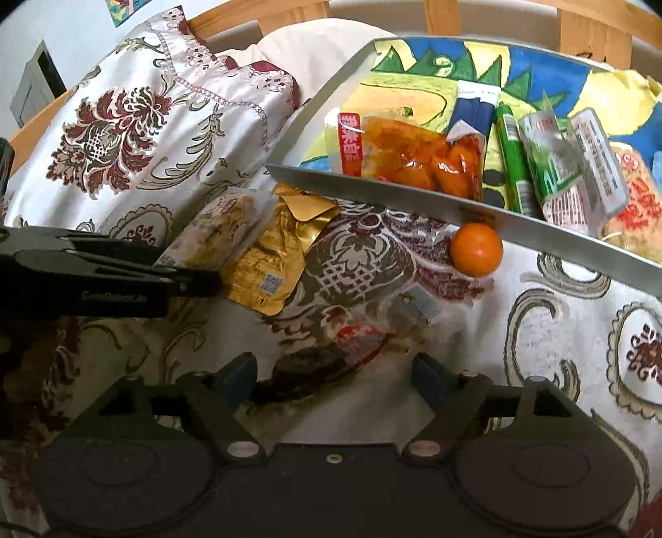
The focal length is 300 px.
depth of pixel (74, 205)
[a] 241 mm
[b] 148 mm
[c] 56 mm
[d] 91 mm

a

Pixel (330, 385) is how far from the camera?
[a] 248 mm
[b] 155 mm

b

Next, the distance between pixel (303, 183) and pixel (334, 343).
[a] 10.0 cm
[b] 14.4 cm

b

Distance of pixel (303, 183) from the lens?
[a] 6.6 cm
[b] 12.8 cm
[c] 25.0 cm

c

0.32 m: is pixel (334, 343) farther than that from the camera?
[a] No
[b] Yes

a

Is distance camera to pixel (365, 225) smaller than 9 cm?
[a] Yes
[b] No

b

